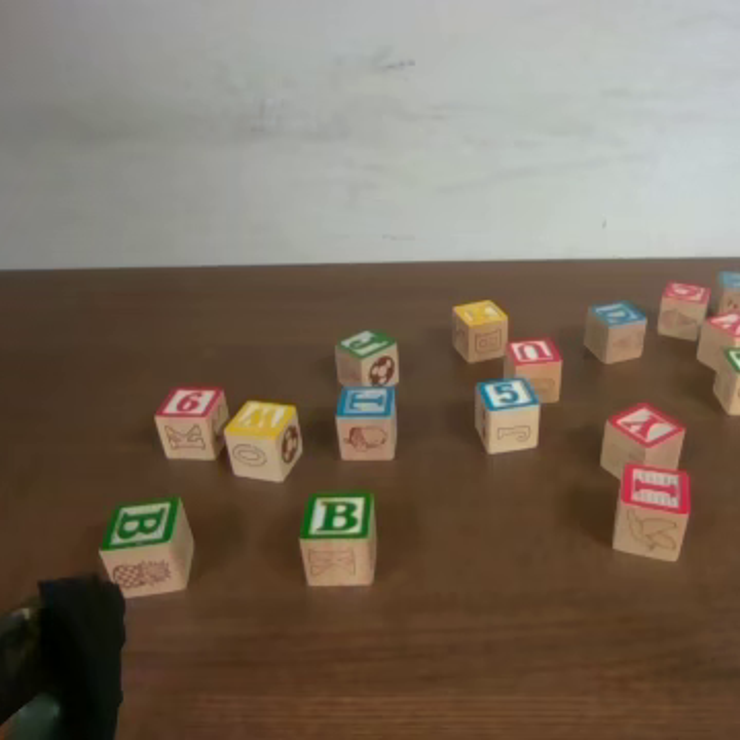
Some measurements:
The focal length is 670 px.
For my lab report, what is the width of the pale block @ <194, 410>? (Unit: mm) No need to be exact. Close to 36 millimeters.
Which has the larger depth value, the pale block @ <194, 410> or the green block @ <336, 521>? The pale block is further.
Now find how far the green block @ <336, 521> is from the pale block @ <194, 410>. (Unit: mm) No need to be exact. Approximately 126 millimeters.
